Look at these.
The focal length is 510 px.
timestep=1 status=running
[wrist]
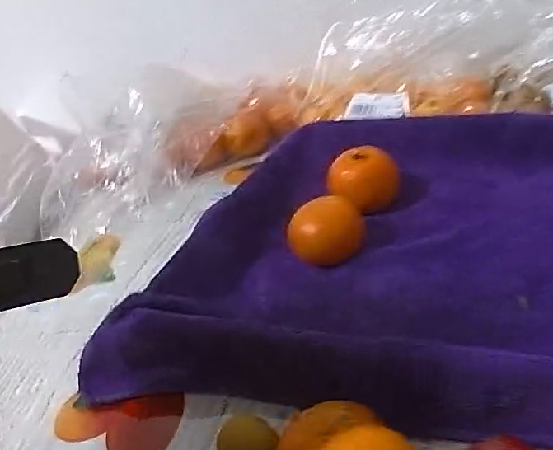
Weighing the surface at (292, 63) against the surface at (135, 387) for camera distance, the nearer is the surface at (135, 387).
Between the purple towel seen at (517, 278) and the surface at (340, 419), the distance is 12 centimetres.
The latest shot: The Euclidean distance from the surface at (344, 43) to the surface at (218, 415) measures 34 centimetres.
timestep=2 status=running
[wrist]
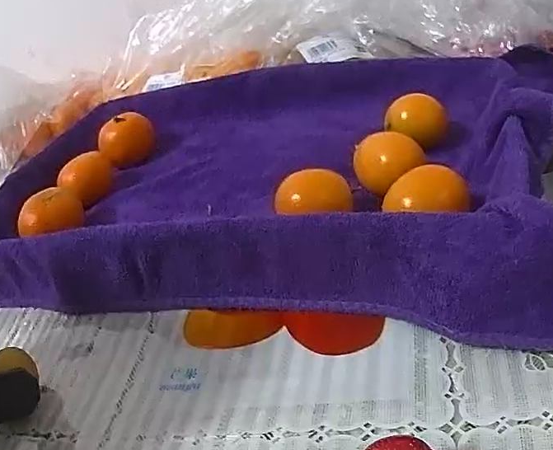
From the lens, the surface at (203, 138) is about 37 centimetres away.
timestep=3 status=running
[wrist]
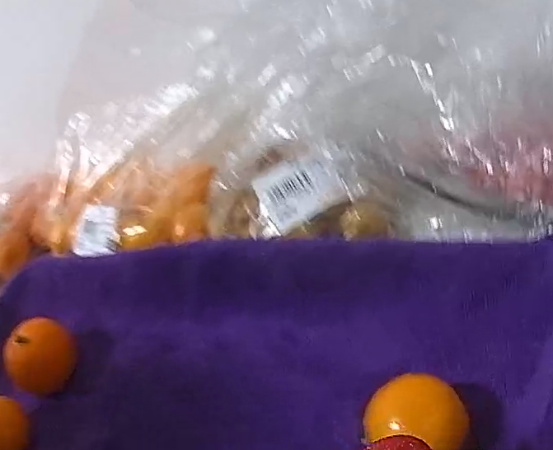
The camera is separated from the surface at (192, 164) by 34 centimetres.
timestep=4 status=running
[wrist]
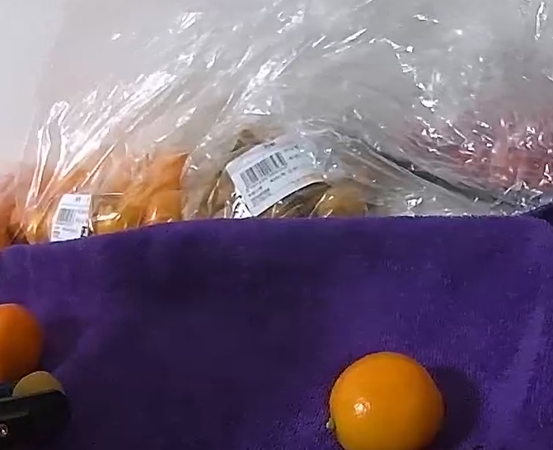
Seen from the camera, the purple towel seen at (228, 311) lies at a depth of 23 centimetres.
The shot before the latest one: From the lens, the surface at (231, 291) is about 25 centimetres away.
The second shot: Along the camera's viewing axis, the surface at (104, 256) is 21 centimetres out.
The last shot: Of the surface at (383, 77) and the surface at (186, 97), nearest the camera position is the surface at (383, 77).
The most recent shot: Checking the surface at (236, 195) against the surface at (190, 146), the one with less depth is the surface at (236, 195).
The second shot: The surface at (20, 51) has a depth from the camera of 59 centimetres.
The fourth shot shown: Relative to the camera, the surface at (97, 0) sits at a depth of 33 centimetres.
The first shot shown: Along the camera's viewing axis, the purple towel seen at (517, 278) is 22 centimetres out.
